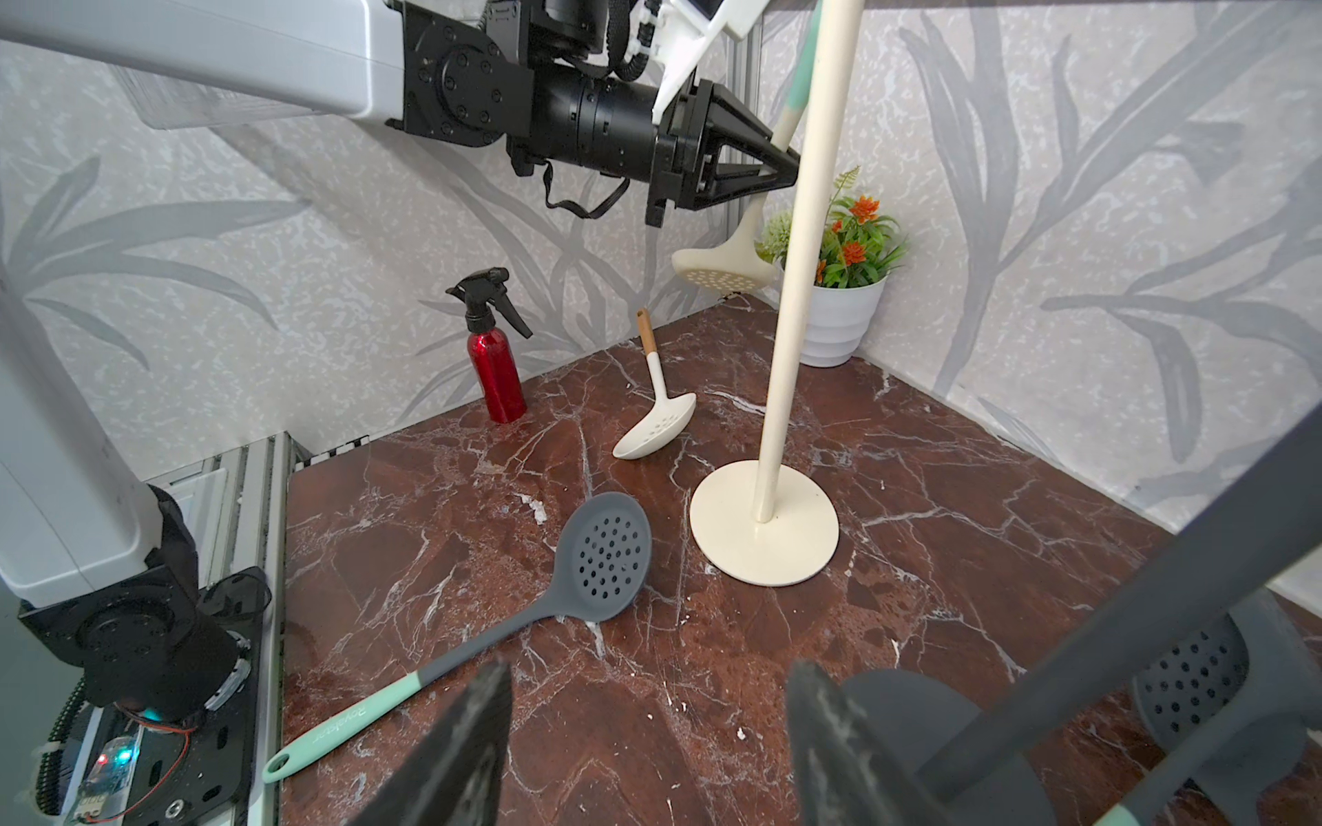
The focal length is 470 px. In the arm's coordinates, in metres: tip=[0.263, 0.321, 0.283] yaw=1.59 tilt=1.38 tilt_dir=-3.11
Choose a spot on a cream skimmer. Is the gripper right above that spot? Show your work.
Cream skimmer: at (721, 269)
Spot straight below the gripper: below the image
Error right in the image ≈ 0.062 m
Error up in the image ≈ 0.363 m
Image right, in the arm's axes = (cos(yaw), sin(yaw)) = (cos(1.59), sin(1.59)) = (-0.019, 1.000)
Image up, in the arm's axes = (-sin(yaw), cos(yaw)) = (-1.000, -0.019)
Move = error right * image right + error up * image up = 0.062 * (-0.019, 1.000) + 0.363 * (-1.000, -0.019) = (-0.364, 0.055) m
Goal = tip + move = (0.263, 0.321) + (-0.364, 0.055) = (-0.101, 0.376) m
Distance to move = sqrt((-0.364)^2 + 0.055^2) = 0.368 m
Lined up (within 0.02 m)? 0.368 >= 0.02, so no
